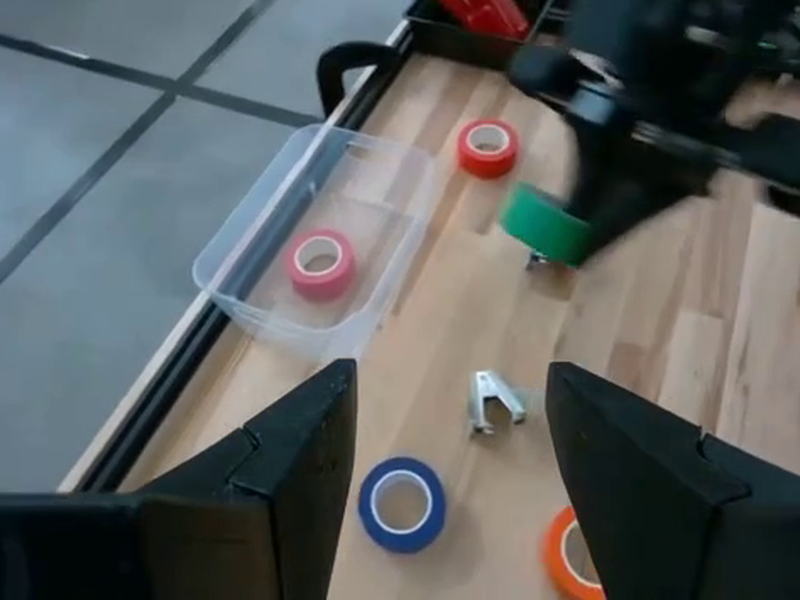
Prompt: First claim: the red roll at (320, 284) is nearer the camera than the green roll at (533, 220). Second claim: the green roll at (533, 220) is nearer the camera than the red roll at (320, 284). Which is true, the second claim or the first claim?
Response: the second claim

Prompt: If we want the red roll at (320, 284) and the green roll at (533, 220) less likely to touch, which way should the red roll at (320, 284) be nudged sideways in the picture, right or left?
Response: left

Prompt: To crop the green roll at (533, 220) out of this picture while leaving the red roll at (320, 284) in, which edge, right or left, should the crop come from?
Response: right

